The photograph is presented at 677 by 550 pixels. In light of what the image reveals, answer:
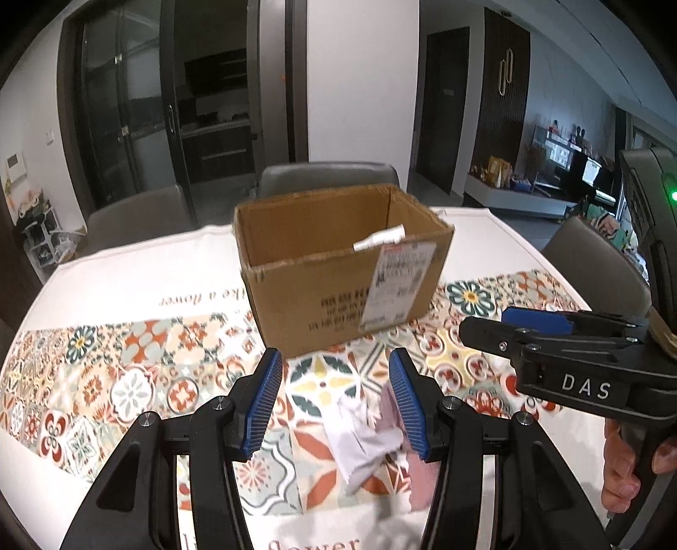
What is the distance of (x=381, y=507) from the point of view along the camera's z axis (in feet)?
0.600

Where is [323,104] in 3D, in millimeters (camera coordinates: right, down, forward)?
(-62, -916, 1069)

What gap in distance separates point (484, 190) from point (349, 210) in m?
2.263

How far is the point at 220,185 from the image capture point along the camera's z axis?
2.816 metres

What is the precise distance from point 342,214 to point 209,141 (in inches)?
125.17

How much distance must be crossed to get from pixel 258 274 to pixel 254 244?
0.495ft

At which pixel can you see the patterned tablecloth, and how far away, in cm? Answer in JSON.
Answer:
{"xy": [127, 381], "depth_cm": 26.7}

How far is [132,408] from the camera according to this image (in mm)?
239

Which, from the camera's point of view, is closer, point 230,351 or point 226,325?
point 230,351

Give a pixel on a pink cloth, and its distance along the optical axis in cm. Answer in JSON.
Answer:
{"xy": [417, 478], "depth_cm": 20.2}

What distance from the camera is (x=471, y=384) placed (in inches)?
11.18

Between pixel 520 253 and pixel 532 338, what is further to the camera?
pixel 520 253

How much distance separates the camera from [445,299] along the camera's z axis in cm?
40.0

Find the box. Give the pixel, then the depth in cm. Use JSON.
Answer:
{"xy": [339, 275], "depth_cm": 24.9}

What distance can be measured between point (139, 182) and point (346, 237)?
5.153 feet

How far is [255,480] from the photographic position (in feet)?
0.663

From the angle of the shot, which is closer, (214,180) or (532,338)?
(532,338)

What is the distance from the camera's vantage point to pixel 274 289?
231 mm

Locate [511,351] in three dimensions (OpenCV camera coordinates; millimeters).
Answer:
(82, 30, 99)

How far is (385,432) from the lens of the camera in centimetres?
21.0

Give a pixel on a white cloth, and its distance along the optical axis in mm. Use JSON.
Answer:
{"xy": [360, 440], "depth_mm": 235}
